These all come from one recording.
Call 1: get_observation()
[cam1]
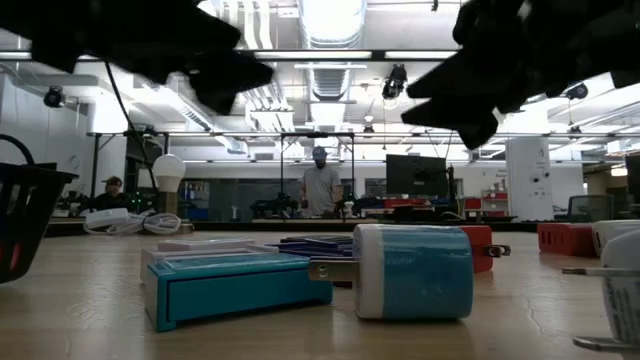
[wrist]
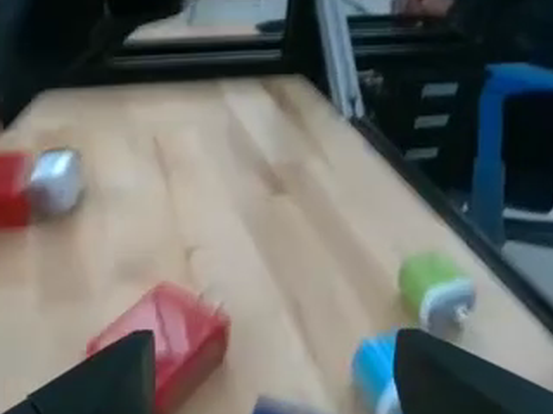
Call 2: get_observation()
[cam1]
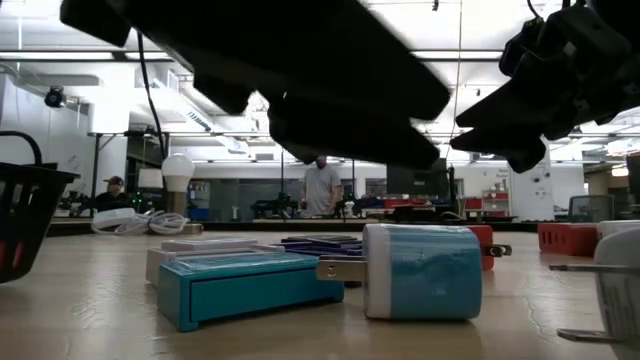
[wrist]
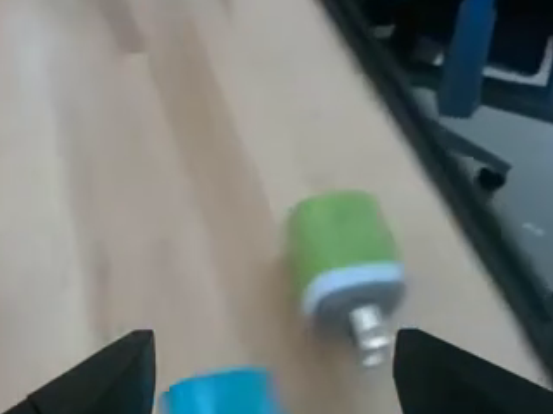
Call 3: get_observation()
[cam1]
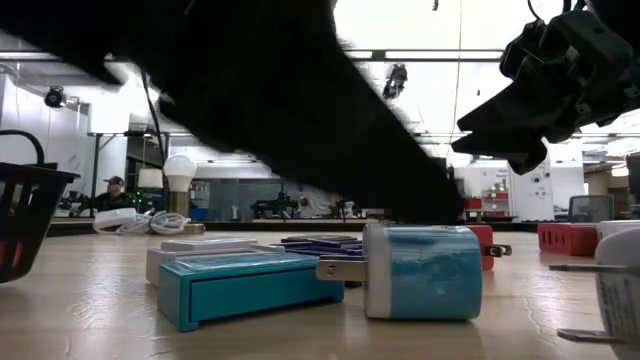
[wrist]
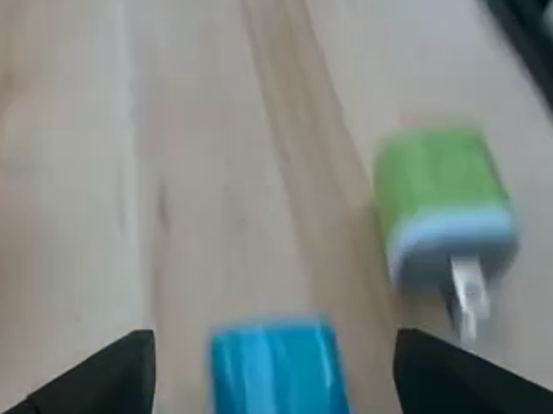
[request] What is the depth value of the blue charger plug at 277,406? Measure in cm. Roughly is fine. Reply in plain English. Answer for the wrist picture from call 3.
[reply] Roughly 11cm from the viewpoint.
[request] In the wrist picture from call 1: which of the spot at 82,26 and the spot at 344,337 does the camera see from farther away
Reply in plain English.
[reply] Farther: the spot at 344,337
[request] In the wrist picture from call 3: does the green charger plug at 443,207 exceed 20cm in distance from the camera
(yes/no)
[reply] No.
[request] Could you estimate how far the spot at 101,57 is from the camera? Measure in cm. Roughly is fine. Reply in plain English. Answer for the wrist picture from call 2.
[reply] The camera is 24cm from the spot at 101,57.
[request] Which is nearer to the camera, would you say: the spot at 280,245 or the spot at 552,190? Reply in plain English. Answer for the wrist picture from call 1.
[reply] That's the spot at 280,245.
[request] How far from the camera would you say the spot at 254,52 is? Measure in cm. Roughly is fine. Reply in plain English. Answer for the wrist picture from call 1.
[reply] Around 61cm.
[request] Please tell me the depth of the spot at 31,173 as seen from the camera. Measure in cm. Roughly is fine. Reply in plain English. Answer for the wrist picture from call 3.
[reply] Depth: 17cm.
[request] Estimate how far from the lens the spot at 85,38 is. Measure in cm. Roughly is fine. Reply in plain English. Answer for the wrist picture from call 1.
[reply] It's roughly 23cm from the lens.
